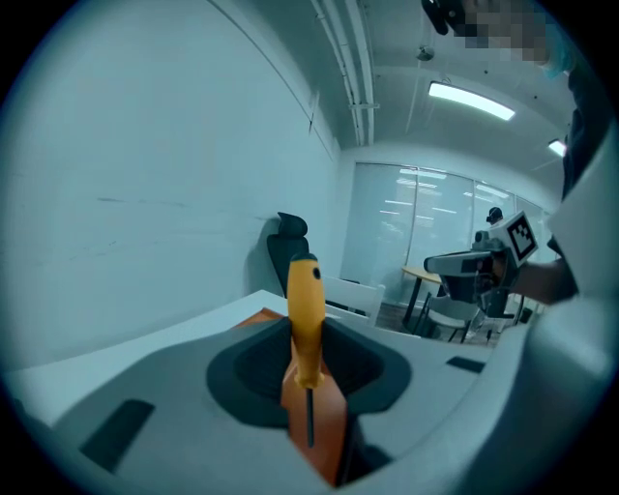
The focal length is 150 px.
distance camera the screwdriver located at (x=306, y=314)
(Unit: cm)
9.7
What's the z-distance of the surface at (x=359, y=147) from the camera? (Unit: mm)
2285
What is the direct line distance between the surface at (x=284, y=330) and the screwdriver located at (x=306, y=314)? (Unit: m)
0.018
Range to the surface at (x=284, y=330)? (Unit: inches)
3.6
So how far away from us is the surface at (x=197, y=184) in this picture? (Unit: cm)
47.9
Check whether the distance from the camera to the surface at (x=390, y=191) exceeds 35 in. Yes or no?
Yes.
